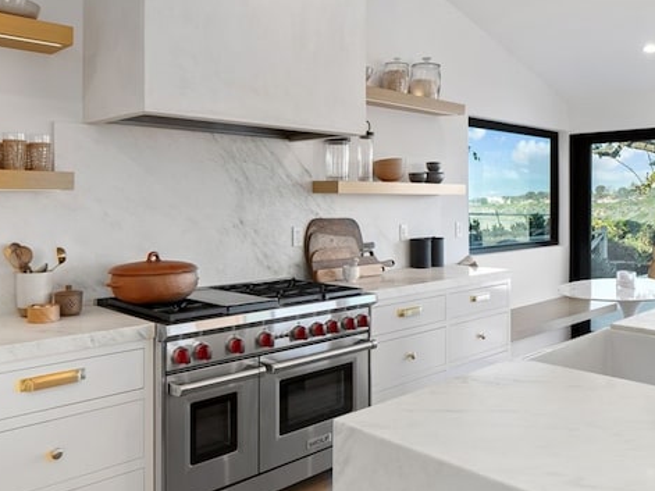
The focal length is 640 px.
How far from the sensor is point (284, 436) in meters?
2.85

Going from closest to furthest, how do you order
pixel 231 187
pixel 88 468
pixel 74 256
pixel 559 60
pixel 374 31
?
pixel 88 468, pixel 74 256, pixel 231 187, pixel 374 31, pixel 559 60

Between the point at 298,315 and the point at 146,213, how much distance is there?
2.83ft

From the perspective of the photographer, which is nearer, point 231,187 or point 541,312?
point 231,187

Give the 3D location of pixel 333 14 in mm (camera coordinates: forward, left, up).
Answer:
(3169, -28, 1131)

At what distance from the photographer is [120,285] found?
262cm

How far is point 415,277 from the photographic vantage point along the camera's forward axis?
381cm

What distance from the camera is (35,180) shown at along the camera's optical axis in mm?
2472

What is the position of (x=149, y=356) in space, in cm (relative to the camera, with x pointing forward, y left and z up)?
(243, 67, -42)

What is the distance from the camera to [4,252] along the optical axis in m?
2.59

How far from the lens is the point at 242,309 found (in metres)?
2.67

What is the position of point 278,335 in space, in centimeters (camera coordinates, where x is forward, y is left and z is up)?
(282, 21, -40)

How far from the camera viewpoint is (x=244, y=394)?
267 cm

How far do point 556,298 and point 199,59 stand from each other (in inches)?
171

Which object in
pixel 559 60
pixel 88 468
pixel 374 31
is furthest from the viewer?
pixel 559 60

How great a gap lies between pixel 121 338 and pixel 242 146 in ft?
4.50

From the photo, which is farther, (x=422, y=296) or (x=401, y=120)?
(x=401, y=120)

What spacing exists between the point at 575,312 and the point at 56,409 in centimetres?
425

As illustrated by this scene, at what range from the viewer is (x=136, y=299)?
2.61m

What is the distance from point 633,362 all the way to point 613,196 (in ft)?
13.4

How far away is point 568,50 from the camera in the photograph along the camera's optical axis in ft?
16.1

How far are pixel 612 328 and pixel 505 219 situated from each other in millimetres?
3366

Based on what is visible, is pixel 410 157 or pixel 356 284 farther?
pixel 410 157
